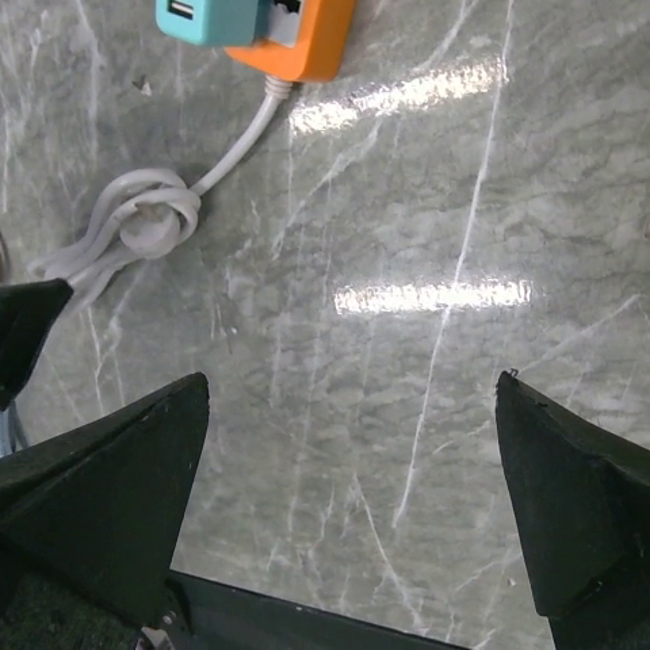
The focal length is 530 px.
Assuming the lens faces north, is the blue cube socket seen at [214, 23] west or east of the orange socket seen at [313, 60]?
West.
Which gripper side, right or left, should face the blue cube socket seen at [214, 23] for a sideways push, as the camera sees it?
Left.
